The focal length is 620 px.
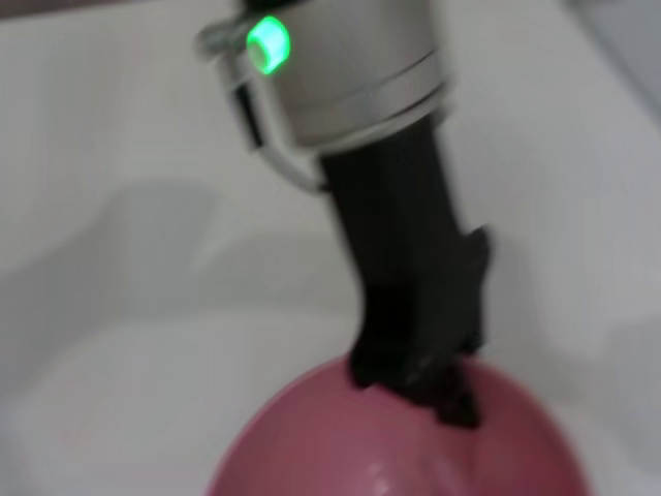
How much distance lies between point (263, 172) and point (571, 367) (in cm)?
25.8

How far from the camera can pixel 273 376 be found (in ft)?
1.254

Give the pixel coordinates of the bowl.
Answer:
(331, 455)

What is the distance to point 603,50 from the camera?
1.804 ft

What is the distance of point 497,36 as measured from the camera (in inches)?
22.21

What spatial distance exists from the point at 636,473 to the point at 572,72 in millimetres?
330

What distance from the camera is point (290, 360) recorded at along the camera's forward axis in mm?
388

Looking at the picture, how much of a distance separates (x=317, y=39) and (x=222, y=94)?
33.1cm

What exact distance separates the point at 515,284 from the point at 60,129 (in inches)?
14.80

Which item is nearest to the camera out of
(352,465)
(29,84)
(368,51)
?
(368,51)

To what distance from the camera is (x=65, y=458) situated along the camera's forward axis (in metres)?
0.360

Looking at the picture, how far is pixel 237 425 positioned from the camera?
0.365 metres

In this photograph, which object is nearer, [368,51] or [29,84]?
[368,51]

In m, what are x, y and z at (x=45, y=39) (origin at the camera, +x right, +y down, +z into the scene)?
(-0.267, -0.192, 0.579)

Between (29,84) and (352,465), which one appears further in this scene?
(29,84)

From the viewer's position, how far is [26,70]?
0.555m

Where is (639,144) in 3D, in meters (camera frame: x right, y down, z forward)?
(0.234, -0.081, 0.488)

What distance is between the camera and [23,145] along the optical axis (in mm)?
504
